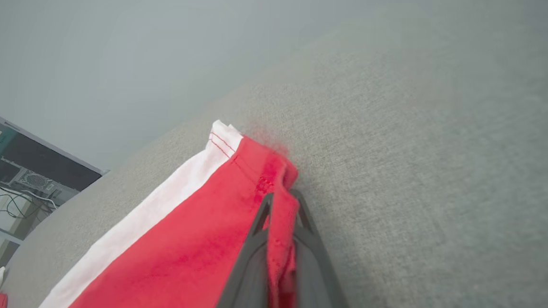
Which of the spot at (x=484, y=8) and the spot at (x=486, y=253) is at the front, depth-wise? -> The spot at (x=486, y=253)
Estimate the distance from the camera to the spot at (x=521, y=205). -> 7.3cm
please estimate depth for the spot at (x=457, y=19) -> 14.4cm
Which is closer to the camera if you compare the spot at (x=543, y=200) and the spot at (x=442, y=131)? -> The spot at (x=543, y=200)
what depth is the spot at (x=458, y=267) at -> 7.2cm
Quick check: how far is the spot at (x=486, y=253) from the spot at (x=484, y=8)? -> 14.7cm
